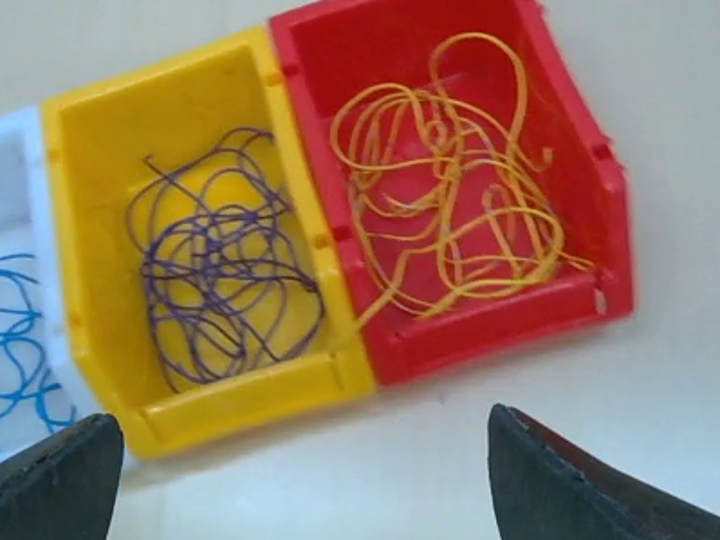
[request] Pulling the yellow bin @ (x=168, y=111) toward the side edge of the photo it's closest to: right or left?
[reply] left
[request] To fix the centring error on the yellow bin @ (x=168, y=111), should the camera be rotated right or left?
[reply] left
